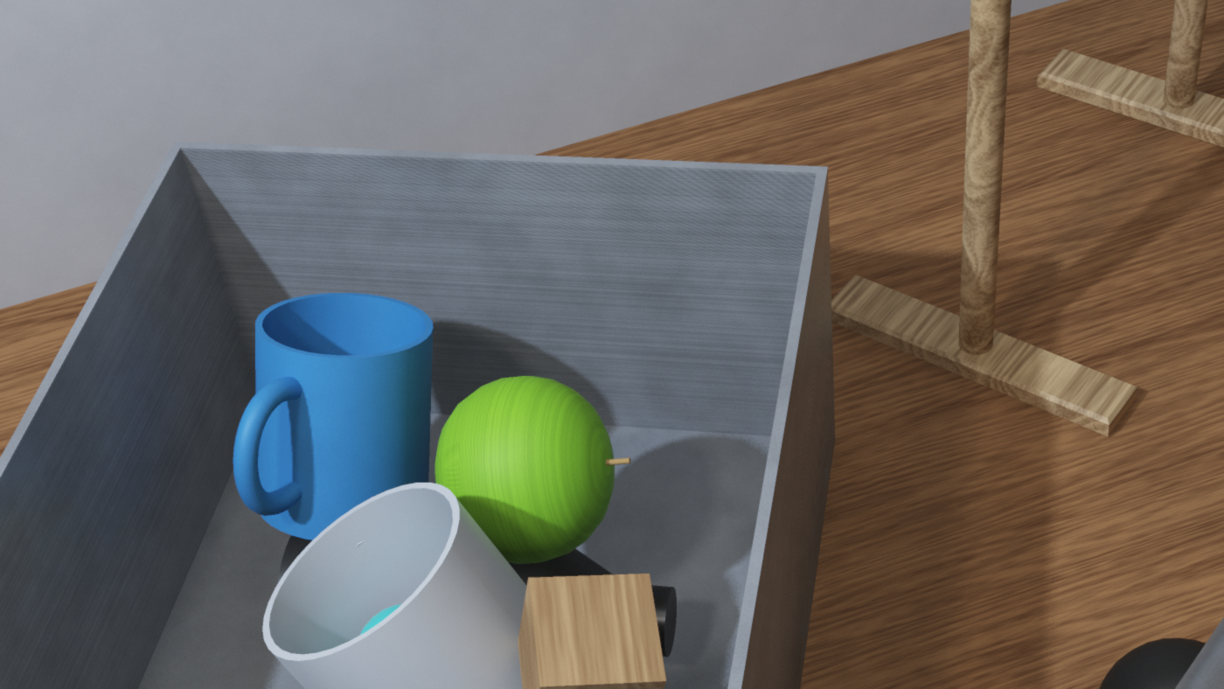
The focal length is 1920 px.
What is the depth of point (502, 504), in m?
0.768
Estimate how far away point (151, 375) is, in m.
0.861
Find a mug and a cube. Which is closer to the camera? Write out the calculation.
Mug: at (379, 575), depth ≈ 77.2 cm
Cube: at (590, 634), depth ≈ 67.2 cm
Compare the depths: 67.2 < 77.2
Closer: cube
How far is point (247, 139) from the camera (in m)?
1.053
